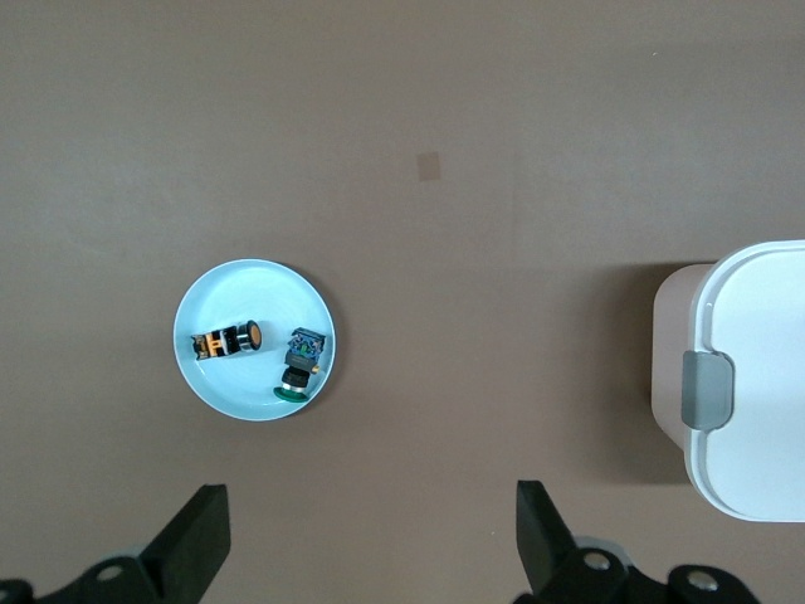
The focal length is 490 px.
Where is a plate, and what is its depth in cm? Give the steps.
Position in the image: (264, 292)
Opposite edges: (174, 340), (335, 340)
Span in pixels = 335 - 174 = 161 px
Actual span: about 18.3 cm
Distance = focal length * actual span / span in pixels = 490 * 18.3 / 161 = 55.7 cm
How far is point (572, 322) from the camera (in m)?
0.55
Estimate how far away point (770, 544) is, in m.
0.56
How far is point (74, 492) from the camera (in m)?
0.59
